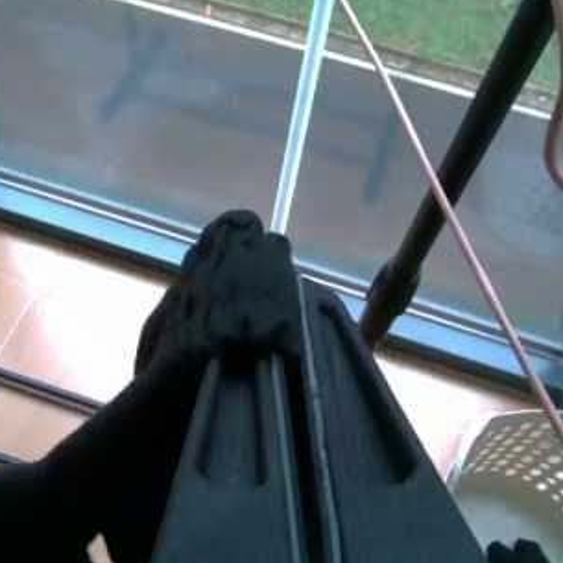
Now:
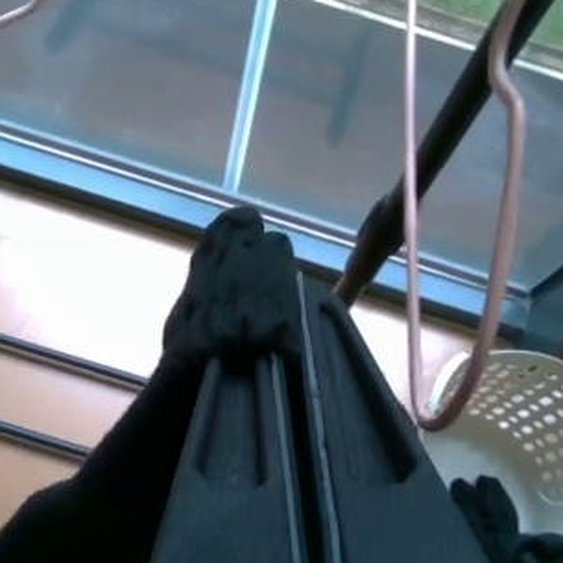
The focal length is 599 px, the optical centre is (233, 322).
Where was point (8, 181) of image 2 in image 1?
[59, 240]
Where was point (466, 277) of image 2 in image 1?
[497, 335]
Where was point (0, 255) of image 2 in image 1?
[48, 309]
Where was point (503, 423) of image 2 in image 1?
[540, 485]
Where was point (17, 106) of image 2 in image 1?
[70, 171]
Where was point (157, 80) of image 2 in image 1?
[199, 147]
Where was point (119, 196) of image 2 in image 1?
[161, 254]
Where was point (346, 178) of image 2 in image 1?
[379, 238]
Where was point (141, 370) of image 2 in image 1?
hidden
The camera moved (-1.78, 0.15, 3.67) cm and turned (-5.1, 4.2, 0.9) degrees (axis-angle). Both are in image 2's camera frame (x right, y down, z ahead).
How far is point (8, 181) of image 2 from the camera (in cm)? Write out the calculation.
Same point in image 1: (59, 240)
Lens distortion: small
Without the rotation = (59, 240) rotated by (5.1, -4.2, -0.9) degrees = (5, 185)
Parallax in y = 185 - 181 = 4 px, too small to triangulate
Depth by eye ~ 135.8 cm
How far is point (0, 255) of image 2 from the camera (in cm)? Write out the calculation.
Same point in image 1: (48, 309)
Lens distortion: small
Without the rotation = (48, 309) rotated by (5.1, -4.2, -0.9) degrees = (-3, 258)
Parallax in x = -3 - 0 = -3 px, too small to triangulate
Depth by eye ~ 127.7 cm
